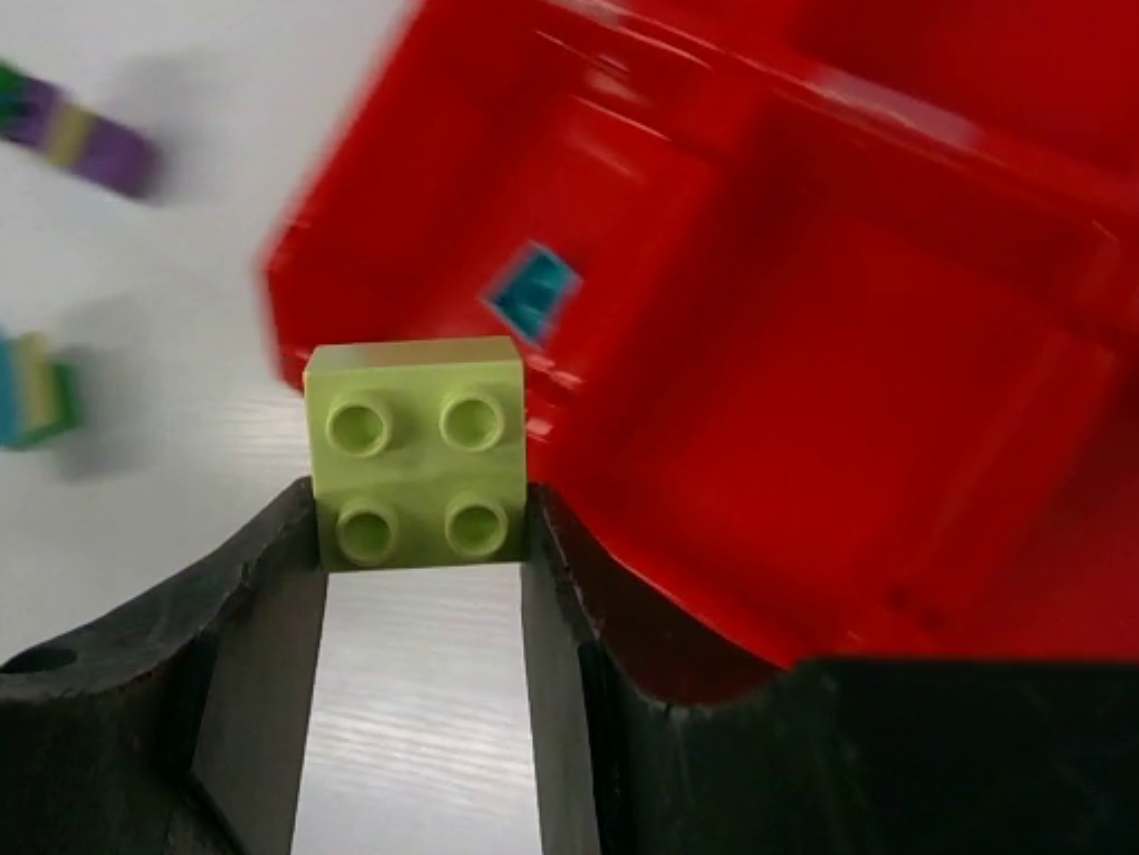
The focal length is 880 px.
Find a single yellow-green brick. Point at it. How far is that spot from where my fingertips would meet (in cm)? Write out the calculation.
Where the fingertips would meet: at (425, 503), depth ≈ 14.9 cm
Single yellow-green brick: at (417, 453), depth ≈ 12.9 cm
Ahead = object depth - fingertip depth = 12.9 - 14.9 = -2.0 cm
Right of the fingertips ≈ 0.0 cm
Down from the fingertips ≈ -1.0 cm
Distance = √(ahead² + right² + down²) = √((-2.0)² + 0.0² + (-1.0)²) = 2.2 cm
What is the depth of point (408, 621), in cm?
36.5
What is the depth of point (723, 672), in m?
0.073
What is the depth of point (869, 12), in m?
0.319
